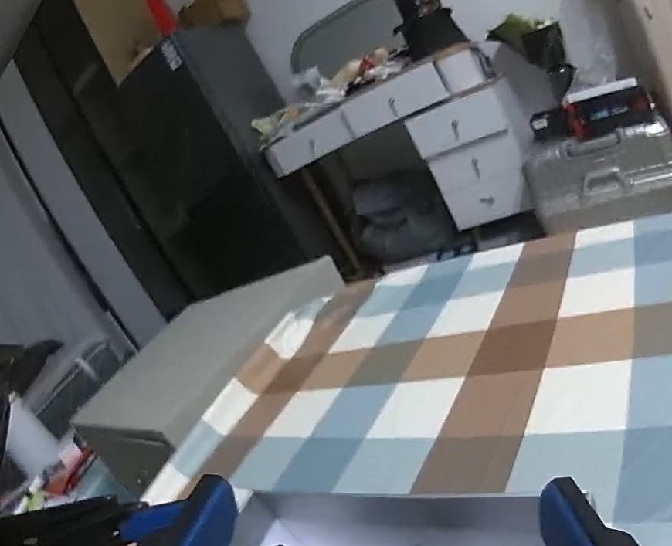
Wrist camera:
(1) In this picture, how far from the camera is pixel 346,205? Report lengths in feet. Number only.
Solution: 7.2
(2) In this picture, how far from the camera is pixel 40,300? Report lengths in feet. Number only.
Solution: 9.5
(3) In this picture, how far from the camera is pixel 359,264? Report lengths in feet. Number only.
Solution: 7.1
(4) In this picture, how far from the camera is pixel 464,349? Report lengths in feet. Number only.
Solution: 1.3
(5) In this picture, how far from the camera is pixel 55,191? Report lengths in feet. Number only.
Solution: 9.1
(6) In this picture, how far from the camera is pixel 151,34? Report lengths in feet. Number only.
Solution: 7.6
(7) Let me know the depth of pixel 52,316. Report lengths in feet. Number only.
Solution: 9.6
(8) How far apart are pixel 52,316 and pixel 464,349 in real space, point to point? Report lengths in feet. Number only.
Solution: 10.9
